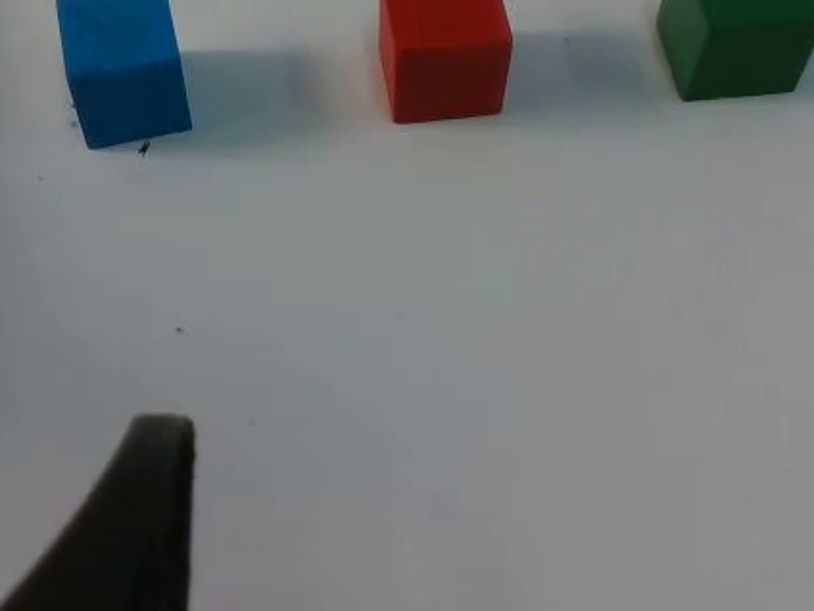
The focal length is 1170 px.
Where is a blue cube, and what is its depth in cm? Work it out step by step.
Location: (123, 64)
Edge pixels: (65, 76), (178, 54)
Size in the image = √((178 - 65)² + (76 - 54)²) = 115 px
True size ≈ 4.8 cm
Distance = focal length × true size / size in the image = 1170 × 4.8 / 115 = 48.8 cm
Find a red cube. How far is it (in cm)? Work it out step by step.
Location: (448, 39)
Edge pixels: (379, 48), (510, 33)
Size in the image = √((510 - 379)² + (48 - 33)²) = 132 px
True size ≈ 5.7 cm
Distance = focal length × true size / size in the image = 1170 × 5.7 / 132 = 50.5 cm
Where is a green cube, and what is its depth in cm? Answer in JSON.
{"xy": [740, 16], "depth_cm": 47.1}
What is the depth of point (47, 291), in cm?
48.1
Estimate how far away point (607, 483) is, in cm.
41.7
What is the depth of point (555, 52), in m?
0.531
